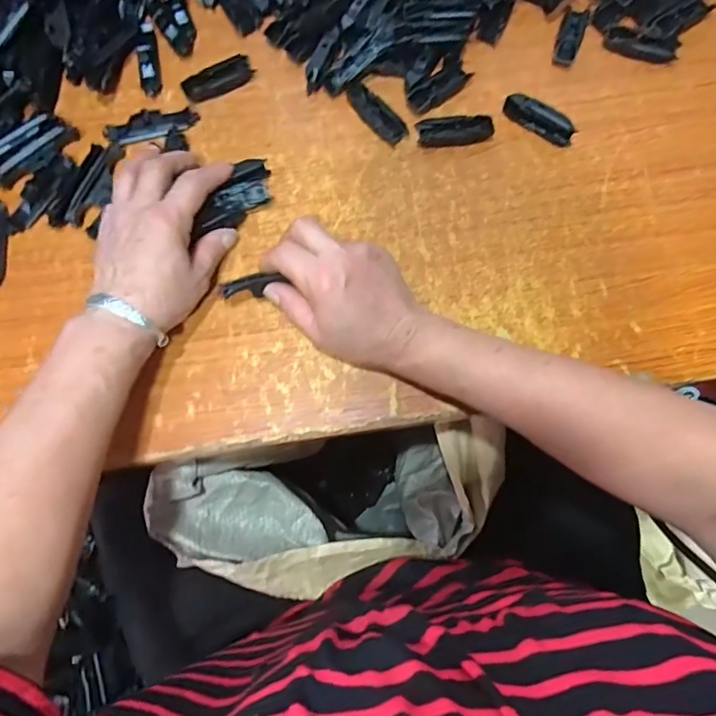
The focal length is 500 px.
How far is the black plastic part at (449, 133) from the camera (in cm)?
44.4
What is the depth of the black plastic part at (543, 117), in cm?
44.0
